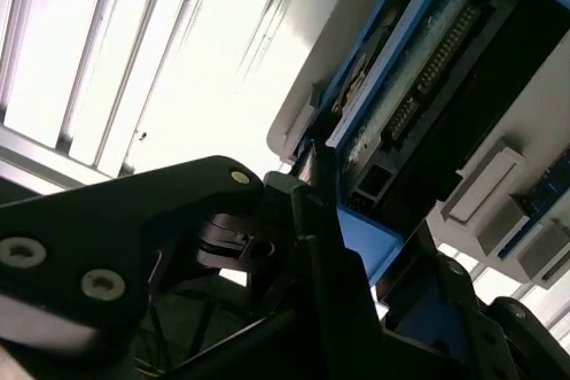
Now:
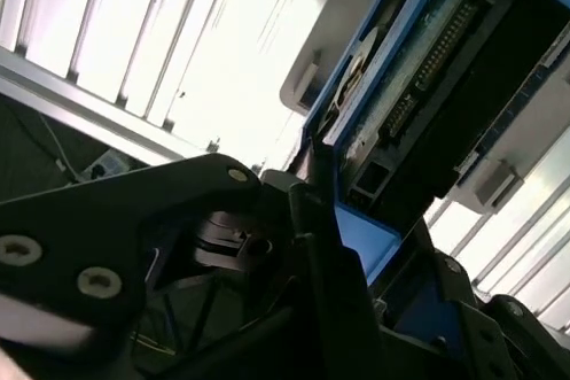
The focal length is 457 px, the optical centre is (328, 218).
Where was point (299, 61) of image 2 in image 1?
[295, 92]
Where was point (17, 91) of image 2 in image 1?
out of view
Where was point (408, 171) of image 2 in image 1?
moved
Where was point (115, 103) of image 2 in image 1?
[55, 148]
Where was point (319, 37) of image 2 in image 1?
[319, 65]
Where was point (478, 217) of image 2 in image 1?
[521, 285]
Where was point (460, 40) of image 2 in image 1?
moved
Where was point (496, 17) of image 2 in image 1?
moved
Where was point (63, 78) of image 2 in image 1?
out of view
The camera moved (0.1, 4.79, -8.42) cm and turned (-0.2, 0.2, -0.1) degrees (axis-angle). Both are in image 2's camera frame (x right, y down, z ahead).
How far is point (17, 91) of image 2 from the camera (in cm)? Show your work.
In image 1: out of view, so can't triangulate
Depth by eye: about 35.8 cm
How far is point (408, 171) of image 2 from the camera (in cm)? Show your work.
In image 1: it moved, so can't triangulate
Depth by eye: about 11.9 cm
